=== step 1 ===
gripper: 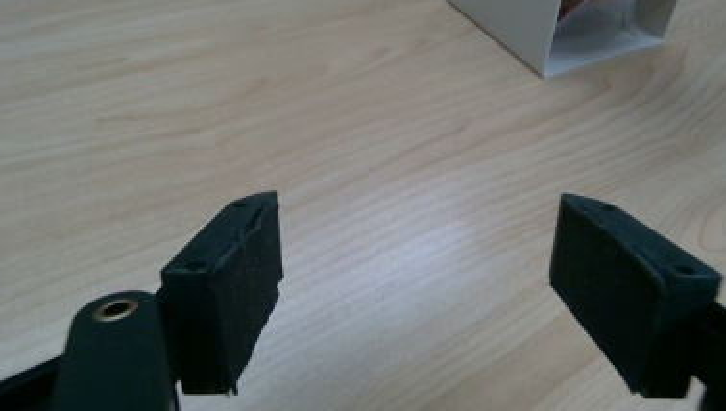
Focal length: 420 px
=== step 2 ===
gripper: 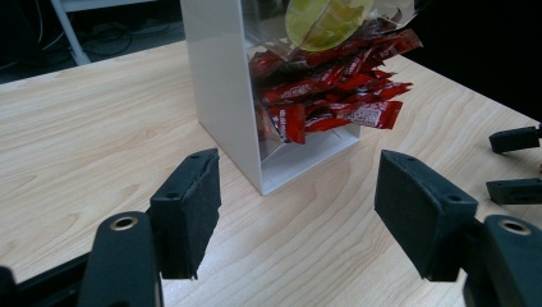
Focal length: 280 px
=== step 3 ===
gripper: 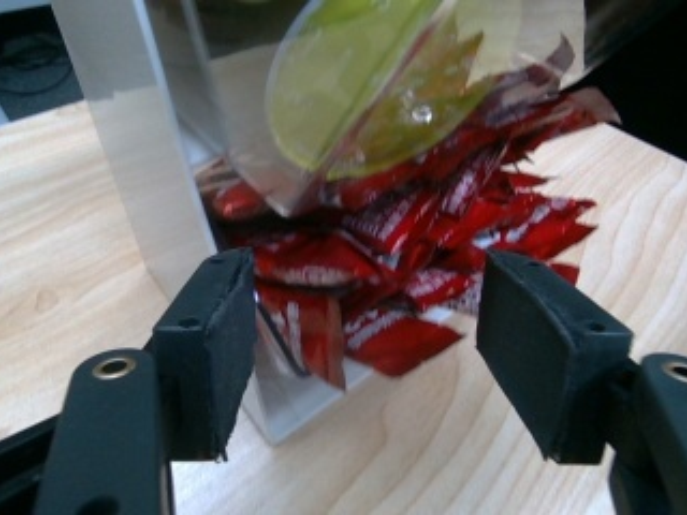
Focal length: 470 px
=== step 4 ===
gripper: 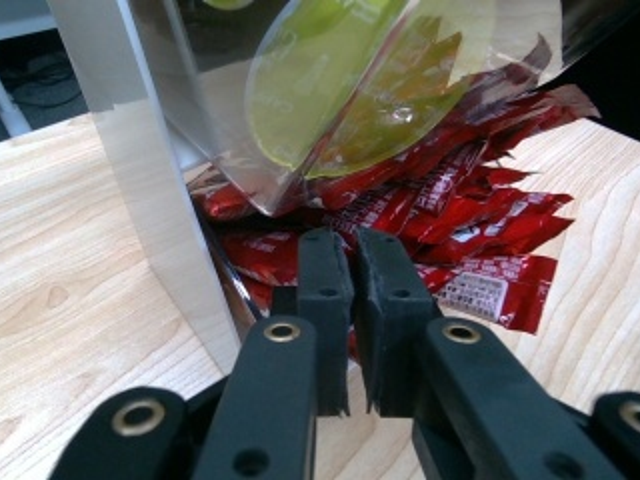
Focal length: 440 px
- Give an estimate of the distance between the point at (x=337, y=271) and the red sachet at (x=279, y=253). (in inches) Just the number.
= 1.5
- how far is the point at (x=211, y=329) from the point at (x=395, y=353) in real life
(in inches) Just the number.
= 4.9
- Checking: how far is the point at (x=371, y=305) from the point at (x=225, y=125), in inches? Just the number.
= 2.0
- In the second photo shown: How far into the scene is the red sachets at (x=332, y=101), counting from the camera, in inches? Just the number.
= 8.0
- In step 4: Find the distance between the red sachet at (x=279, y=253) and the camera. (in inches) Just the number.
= 4.8
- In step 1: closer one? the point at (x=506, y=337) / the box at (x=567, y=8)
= point at (x=506, y=337)
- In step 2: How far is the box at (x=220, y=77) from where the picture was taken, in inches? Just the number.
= 8.8
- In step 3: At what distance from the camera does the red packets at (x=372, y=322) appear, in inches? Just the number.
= 5.3
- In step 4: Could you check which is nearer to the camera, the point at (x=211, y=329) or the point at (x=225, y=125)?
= point at (x=225, y=125)
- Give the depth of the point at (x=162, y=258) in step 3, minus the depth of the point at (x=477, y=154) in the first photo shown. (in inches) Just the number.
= -1.5
